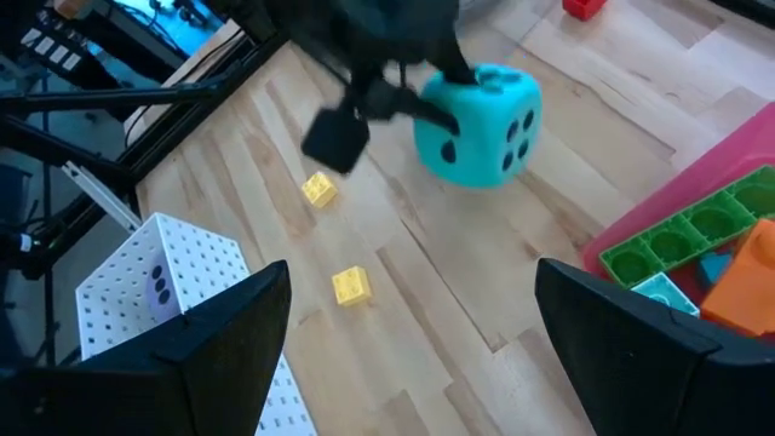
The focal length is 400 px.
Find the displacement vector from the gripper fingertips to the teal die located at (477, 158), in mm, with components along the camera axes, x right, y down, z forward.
[61, -63, 194]
